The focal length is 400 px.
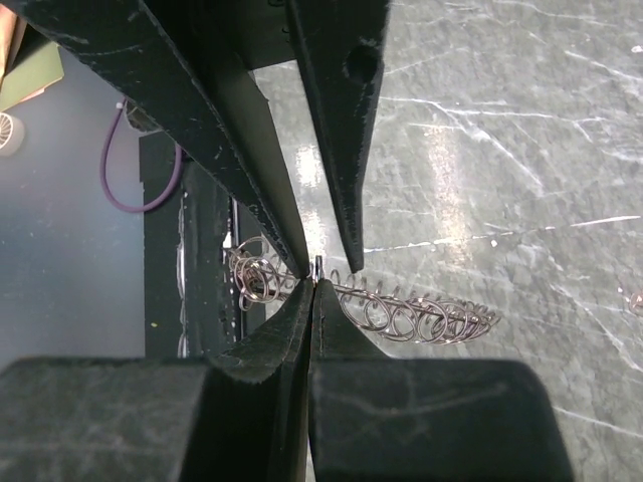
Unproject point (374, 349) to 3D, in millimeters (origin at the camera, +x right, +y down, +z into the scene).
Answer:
(9, 23, 82)

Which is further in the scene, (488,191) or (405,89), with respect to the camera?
(405,89)

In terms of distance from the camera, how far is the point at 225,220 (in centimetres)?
48.2

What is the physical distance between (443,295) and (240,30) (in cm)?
35.0

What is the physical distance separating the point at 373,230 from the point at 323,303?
331 mm

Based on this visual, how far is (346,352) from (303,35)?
0.07 meters

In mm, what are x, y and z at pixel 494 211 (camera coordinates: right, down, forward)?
(175, -29, 416)

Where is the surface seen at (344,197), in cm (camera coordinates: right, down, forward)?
(0.4, -1.2, 11.9)

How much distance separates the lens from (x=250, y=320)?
0.45 meters

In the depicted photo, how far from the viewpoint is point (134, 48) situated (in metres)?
0.08

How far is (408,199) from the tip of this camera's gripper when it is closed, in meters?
0.31

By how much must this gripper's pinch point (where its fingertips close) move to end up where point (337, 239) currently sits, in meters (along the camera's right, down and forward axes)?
(0.014, -0.018, 0.299)

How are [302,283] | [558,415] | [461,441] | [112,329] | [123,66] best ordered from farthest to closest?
[112,329] > [558,415] > [302,283] > [123,66] > [461,441]

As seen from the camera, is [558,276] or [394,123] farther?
[394,123]

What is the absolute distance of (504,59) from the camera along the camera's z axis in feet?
1.46

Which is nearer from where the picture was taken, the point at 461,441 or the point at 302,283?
the point at 461,441

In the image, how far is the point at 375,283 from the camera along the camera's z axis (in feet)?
1.41

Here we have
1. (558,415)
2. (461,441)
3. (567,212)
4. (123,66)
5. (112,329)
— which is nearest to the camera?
(461,441)

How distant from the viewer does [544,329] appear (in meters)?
0.38

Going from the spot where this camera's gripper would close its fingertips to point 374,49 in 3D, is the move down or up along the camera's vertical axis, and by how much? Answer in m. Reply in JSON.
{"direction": "up", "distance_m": 0.059}

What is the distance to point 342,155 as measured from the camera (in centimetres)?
10.6

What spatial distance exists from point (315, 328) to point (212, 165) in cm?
5.2

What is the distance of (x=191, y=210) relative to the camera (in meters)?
0.49

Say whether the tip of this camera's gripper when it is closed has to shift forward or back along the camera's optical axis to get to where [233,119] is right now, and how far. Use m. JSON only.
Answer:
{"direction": "back", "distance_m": 0.048}

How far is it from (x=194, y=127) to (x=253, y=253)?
0.38 m

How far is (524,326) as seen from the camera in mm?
388

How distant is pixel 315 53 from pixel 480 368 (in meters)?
0.07
